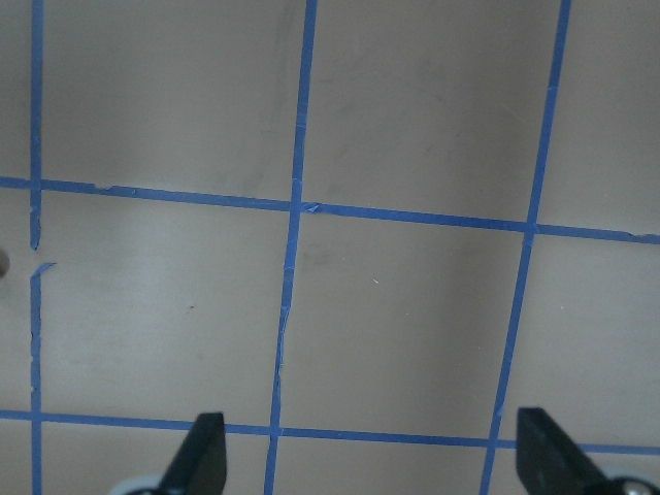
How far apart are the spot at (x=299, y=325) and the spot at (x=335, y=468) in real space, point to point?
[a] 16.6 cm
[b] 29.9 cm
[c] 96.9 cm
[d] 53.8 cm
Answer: [a] 16.6 cm
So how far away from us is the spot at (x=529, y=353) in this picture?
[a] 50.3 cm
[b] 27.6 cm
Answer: [a] 50.3 cm
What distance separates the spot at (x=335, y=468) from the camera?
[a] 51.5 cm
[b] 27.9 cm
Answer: [a] 51.5 cm
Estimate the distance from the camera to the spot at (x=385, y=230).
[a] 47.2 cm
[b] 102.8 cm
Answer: [a] 47.2 cm
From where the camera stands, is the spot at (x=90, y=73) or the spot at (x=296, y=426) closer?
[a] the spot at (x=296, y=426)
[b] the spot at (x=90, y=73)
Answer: [b] the spot at (x=90, y=73)
